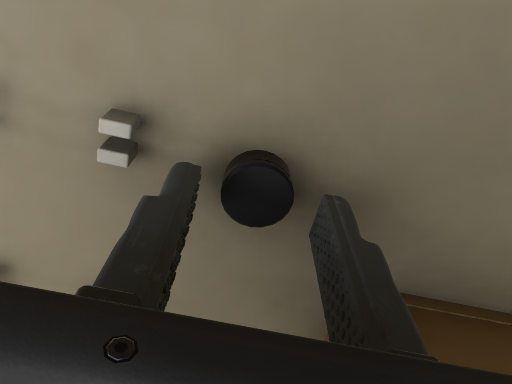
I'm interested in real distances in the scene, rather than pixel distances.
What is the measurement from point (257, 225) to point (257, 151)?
0.030 m

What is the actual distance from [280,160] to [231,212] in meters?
0.029

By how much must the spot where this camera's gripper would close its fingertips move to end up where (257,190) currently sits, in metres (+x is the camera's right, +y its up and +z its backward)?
(0.000, 0.004, -0.001)

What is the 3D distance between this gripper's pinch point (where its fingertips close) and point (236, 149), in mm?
25

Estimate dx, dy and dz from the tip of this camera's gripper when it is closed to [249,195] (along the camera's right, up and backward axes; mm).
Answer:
(-3, 2, -2)

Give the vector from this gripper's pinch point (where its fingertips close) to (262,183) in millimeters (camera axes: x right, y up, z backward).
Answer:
(2, 7, 0)

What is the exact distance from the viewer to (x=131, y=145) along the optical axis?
15.6cm

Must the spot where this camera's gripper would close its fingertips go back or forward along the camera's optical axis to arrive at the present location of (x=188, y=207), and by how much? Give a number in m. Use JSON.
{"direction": "back", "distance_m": 0.034}

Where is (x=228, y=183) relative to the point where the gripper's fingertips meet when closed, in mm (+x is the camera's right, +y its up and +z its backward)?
(-11, 7, 0)

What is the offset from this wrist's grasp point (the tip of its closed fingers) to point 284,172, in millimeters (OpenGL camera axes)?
(10, 11, 1)

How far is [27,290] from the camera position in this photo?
0.061m

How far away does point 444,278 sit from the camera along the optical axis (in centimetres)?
19.4

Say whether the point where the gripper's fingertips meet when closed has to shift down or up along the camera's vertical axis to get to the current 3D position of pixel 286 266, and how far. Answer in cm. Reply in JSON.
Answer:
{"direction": "down", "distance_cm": 3.3}

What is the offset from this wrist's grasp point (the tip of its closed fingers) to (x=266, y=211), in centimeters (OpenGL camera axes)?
(0.4, -0.4, -0.6)

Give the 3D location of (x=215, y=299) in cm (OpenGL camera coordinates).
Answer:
(-2.1, -5.5, -20.1)

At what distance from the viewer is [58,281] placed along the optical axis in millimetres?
195

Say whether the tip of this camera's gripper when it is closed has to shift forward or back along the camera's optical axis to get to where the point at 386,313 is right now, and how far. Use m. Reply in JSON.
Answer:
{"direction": "back", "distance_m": 0.057}

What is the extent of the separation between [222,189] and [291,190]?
0.027 metres

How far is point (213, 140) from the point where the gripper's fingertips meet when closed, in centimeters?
3.2

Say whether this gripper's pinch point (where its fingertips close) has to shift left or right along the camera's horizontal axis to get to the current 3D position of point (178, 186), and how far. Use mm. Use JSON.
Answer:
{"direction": "left", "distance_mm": 26}
